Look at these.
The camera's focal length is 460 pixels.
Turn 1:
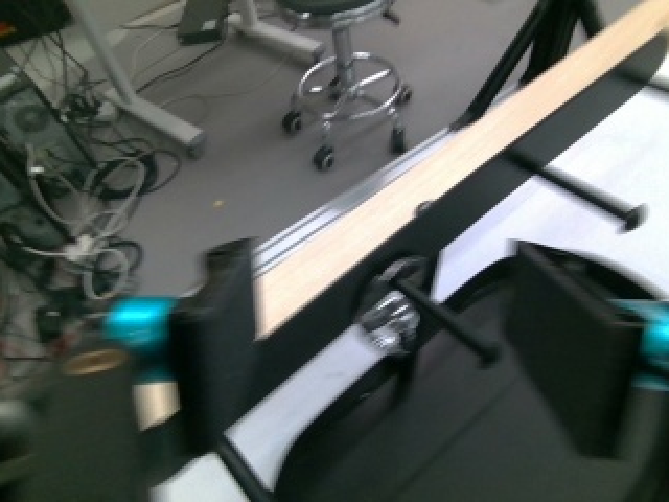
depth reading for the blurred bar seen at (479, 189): 0.151 m
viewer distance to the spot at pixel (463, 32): 1.734 m
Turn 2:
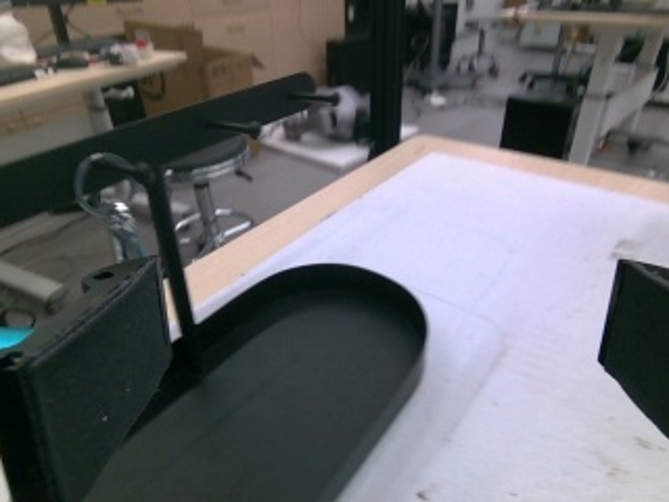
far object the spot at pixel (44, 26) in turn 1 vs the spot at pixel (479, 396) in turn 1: The spot at pixel (44, 26) in turn 1
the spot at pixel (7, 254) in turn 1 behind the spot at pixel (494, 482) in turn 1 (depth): 0.950 m
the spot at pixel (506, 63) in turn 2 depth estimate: 4.072 m
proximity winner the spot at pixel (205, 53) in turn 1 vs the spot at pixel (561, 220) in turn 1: The spot at pixel (561, 220) in turn 1
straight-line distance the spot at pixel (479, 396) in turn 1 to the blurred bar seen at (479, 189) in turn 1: 0.185 m
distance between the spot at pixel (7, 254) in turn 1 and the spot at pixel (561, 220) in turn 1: 1.354 m
